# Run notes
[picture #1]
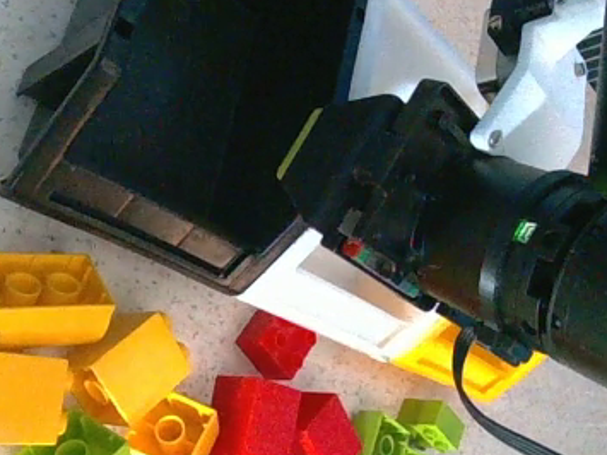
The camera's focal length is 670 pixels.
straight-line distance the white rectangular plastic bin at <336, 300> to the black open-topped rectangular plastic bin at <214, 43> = 153 mm.
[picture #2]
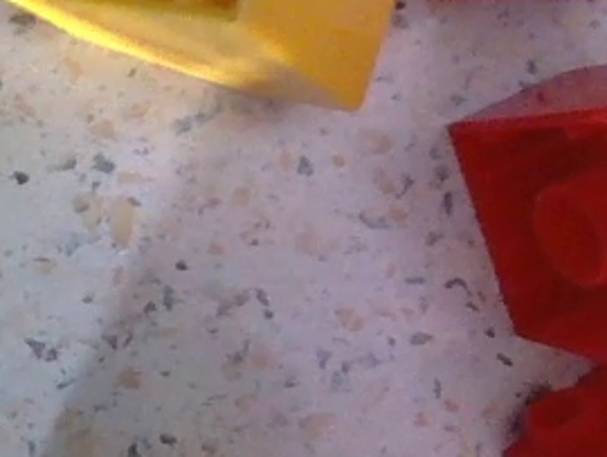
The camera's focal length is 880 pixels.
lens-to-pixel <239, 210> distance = 112 mm.
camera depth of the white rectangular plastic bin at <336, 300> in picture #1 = 350 mm.
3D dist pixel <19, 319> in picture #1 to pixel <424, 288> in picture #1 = 145 mm.
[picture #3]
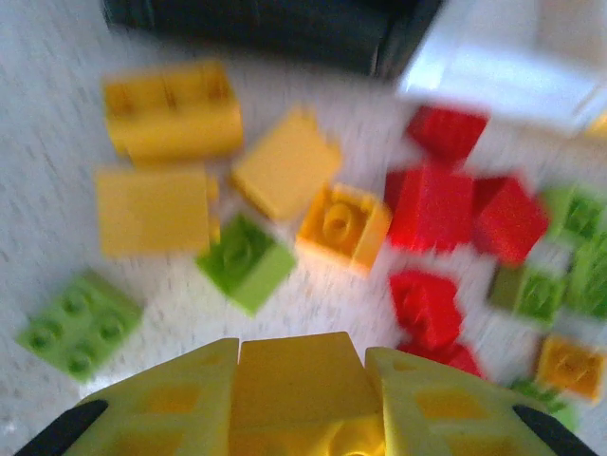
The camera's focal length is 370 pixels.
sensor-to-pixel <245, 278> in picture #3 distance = 144 mm.
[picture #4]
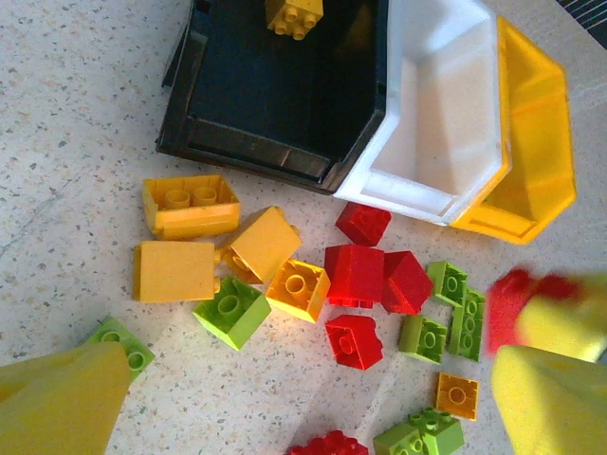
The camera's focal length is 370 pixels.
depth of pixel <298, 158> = 235 mm.
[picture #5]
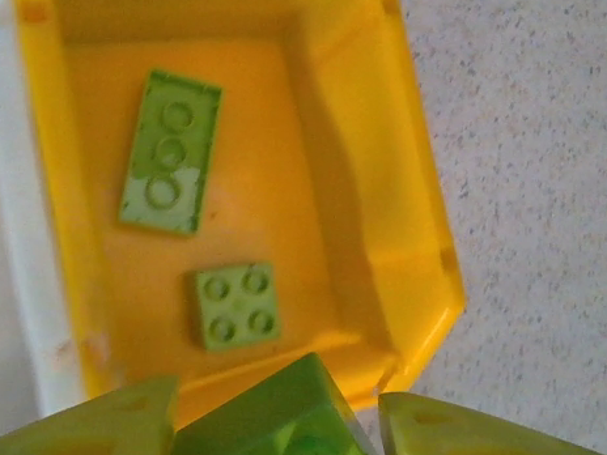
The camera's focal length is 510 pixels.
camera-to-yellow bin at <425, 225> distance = 172 mm.
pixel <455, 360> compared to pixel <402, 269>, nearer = Pixel <402, 269>.
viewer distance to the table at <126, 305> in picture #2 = 108 mm.
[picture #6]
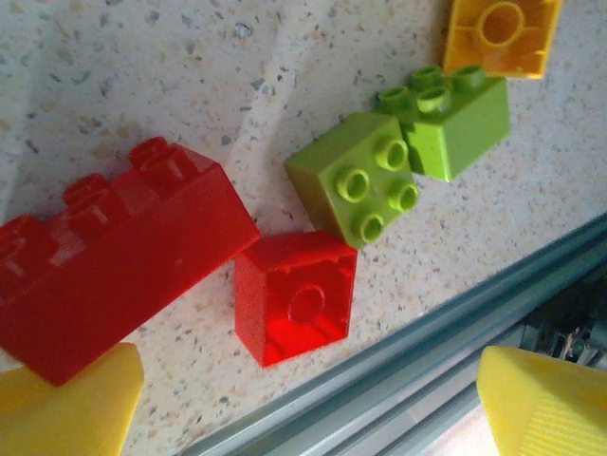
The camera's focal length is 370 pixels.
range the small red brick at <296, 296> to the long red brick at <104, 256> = 53 mm.
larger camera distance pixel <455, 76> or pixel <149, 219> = Pixel <455, 76>.
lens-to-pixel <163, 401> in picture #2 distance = 110 mm.
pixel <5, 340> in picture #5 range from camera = 185 mm.
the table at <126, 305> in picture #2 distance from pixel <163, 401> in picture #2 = 14 mm.
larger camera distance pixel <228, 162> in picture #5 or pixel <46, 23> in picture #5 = Pixel <228, 162> in picture #5.
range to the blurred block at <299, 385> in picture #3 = 70 mm.
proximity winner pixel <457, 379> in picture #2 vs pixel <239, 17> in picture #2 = Pixel <239, 17> in picture #2.
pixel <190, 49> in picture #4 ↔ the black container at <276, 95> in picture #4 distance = 110 mm.
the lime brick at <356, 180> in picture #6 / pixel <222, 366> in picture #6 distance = 77 mm.
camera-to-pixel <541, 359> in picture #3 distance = 238 mm.
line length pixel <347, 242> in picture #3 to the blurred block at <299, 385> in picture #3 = 104 mm.
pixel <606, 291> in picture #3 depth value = 239 mm.
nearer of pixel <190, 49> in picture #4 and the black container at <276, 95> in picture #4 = Pixel <190, 49> in picture #4.
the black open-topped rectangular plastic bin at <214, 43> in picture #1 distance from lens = 364 mm.
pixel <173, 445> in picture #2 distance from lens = 111 mm.
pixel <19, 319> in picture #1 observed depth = 237 mm.
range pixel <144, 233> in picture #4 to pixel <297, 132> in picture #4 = 133 mm.
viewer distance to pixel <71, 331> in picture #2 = 105 mm.
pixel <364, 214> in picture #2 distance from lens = 118 mm.
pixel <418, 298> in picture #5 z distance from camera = 181 mm.
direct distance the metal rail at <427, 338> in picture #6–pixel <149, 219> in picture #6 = 174 mm.
